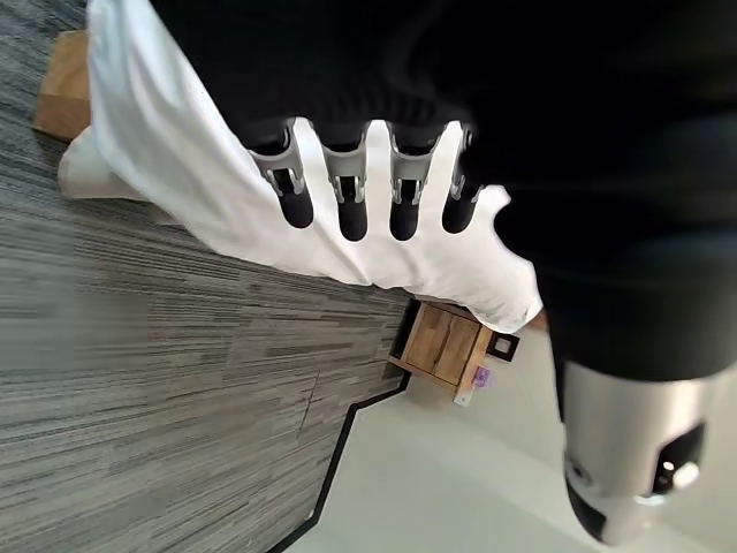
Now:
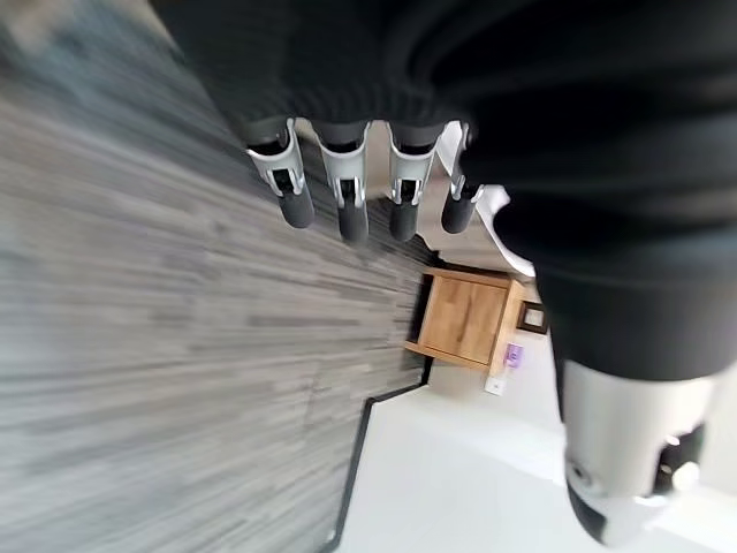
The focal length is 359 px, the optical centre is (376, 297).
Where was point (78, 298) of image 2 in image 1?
[155, 351]
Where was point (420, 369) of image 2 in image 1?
[399, 377]
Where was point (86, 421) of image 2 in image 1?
[150, 434]
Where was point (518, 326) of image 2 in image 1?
[488, 351]
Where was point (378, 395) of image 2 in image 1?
[361, 401]
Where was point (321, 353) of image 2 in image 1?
[320, 371]
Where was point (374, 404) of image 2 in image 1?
[358, 410]
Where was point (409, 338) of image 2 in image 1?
[393, 352]
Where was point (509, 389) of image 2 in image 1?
[475, 402]
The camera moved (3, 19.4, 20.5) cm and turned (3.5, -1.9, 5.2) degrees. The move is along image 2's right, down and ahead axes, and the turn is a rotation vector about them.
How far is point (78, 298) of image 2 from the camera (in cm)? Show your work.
Match in image 1: (155, 351)
Lens distortion: small
With the camera's turn undone = (155, 351) rotated by (-3.5, 1.9, -5.2) degrees = (175, 392)
Shift in x = 175 - 78 = 97 px
Pixels from centre = 175 - 376 = -201 px
Depth = (focal length · move right - pixels from centre · move ahead) / shift = (359 · 3 - (-201) · 20.5) / 97 = (1077 - (-4120.5)) / 97 = 5197.5 / 97 = 53.6 cm
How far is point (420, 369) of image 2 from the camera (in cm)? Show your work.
Match in image 1: (399, 377)
Lens distortion: small
With the camera's turn undone = (399, 377) rotated by (-3.5, 1.9, -5.2) degrees = (420, 398)
Shift in y = 398 - 369 = 29 px
Pixels from centre = 398 - 297 = 101 px
Depth = (focal length · move down - pixels from centre · move ahead) / shift = (359 · 19.4 - 101 · 20.5) / 29 = (6964.6 - 2070.5) / 29 = 4894.1 / 29 = 168.8 cm
